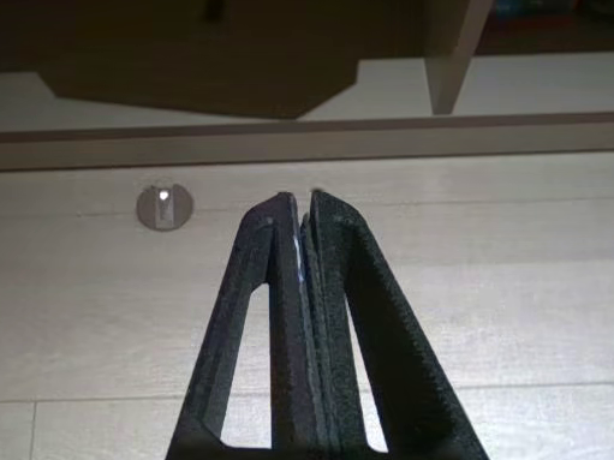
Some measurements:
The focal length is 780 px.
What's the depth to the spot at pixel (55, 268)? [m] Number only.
0.763
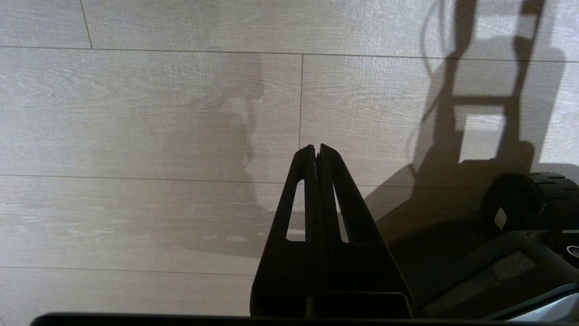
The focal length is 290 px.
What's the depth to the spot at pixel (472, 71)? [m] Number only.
0.396
